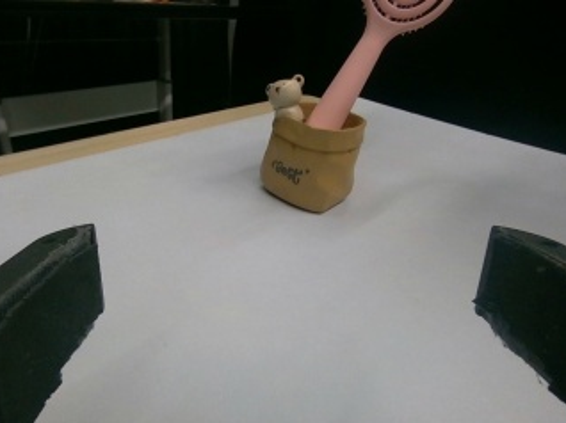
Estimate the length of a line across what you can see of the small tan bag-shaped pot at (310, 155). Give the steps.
Real span ≈ 7.5 cm
Edge pixels: (268, 148), (353, 167)
Span in pixels = √((353 - 268)² + (167 - 148)²) = 87 px
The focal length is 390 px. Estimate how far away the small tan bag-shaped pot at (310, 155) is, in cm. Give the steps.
Depth = focal length × real span / span in pixels = 390 × 7.5 / 87 = 33.6 cm
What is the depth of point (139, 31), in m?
1.709
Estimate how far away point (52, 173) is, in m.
0.361
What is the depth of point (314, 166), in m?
0.316
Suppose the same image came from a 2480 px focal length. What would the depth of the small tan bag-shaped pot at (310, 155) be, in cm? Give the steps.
Depth = focal length × real span / span in pixels = 2480 × 7.5 / 87 = 213.8 cm
